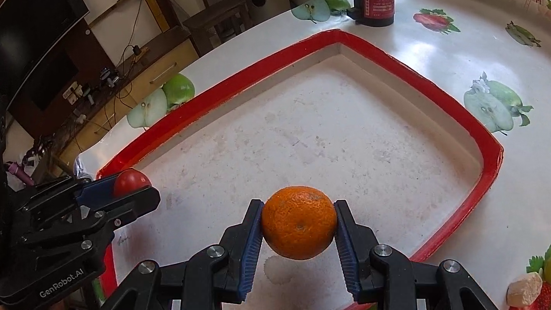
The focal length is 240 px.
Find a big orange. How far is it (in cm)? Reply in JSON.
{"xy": [298, 217], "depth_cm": 9.6}
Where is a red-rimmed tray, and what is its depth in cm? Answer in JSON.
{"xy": [330, 65], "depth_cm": 23.7}
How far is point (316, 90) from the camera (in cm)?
21.8
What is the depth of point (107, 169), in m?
0.179
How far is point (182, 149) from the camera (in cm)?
20.8
